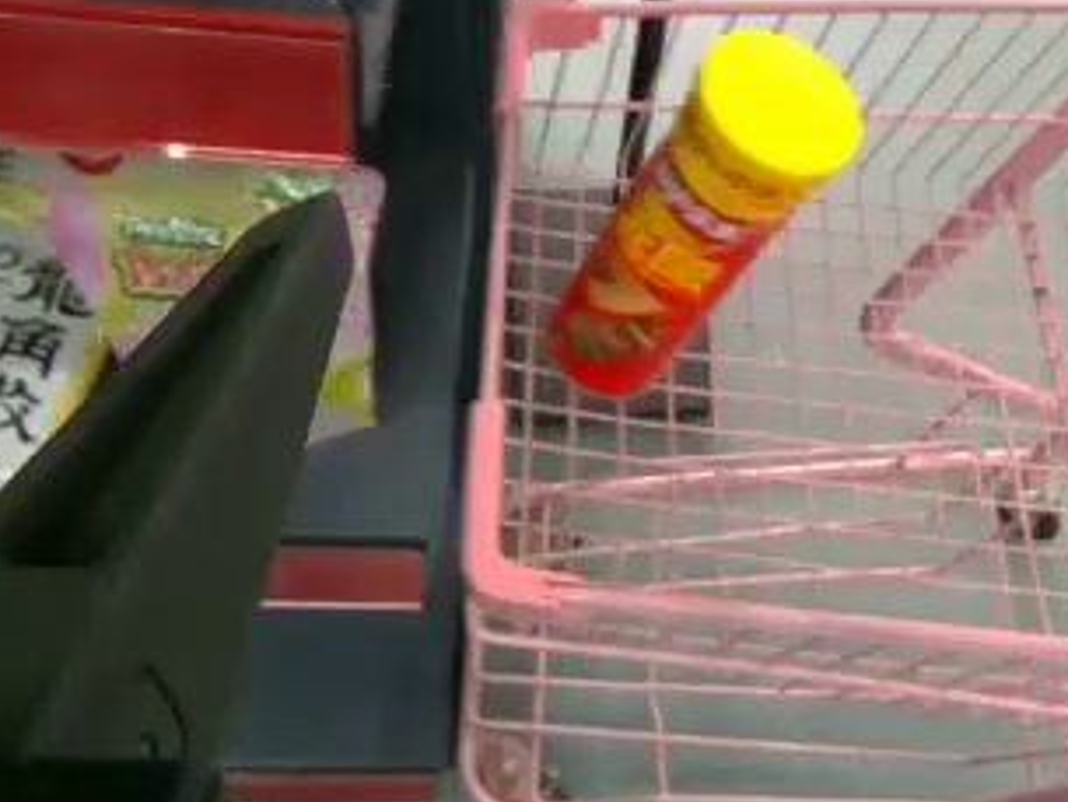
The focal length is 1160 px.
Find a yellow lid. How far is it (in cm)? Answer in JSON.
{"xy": [782, 110], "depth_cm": 43.3}
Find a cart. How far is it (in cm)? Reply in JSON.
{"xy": [905, 593], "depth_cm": 116.3}
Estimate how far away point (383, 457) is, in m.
0.64
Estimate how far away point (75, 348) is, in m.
0.62
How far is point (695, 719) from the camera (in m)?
1.04
